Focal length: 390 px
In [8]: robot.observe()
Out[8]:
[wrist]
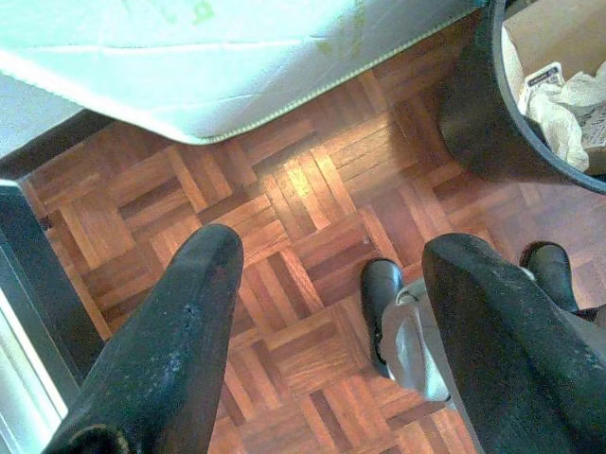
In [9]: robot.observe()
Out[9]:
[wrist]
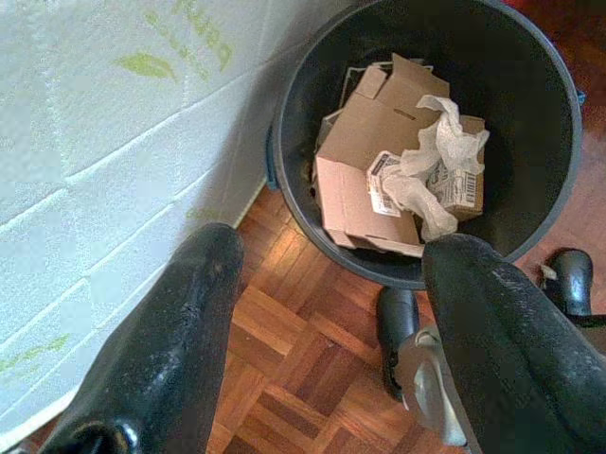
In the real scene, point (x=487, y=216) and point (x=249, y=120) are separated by 0.300 m, point to point.
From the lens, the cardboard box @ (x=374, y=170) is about 0.510 m away.
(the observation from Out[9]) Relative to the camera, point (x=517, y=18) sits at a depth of 0.376 m.
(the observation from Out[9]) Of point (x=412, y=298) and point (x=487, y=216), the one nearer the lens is point (x=487, y=216).
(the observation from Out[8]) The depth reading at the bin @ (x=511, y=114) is 0.340 m.
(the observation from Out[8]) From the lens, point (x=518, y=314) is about 0.065 m away.
